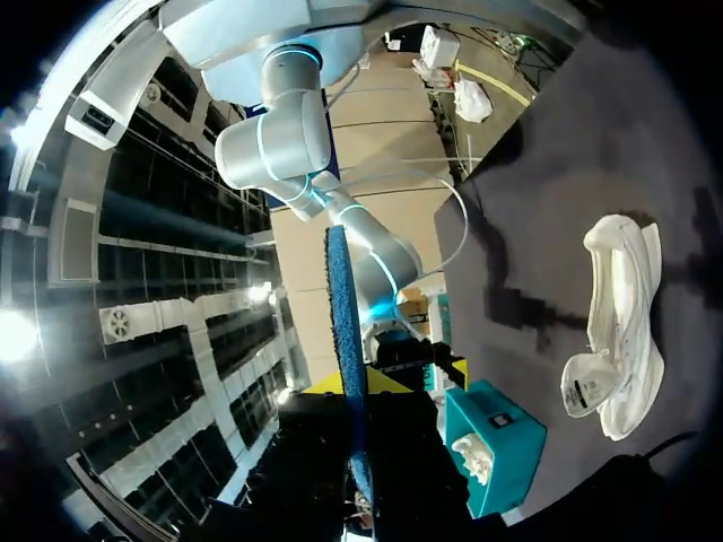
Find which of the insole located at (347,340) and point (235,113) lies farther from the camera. point (235,113)
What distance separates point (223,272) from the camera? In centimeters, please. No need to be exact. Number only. 618
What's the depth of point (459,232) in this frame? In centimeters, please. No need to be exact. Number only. 77
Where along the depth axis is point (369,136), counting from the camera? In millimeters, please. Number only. 2123
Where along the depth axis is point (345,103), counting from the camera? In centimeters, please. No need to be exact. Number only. 206
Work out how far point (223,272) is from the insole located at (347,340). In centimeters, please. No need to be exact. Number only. 729
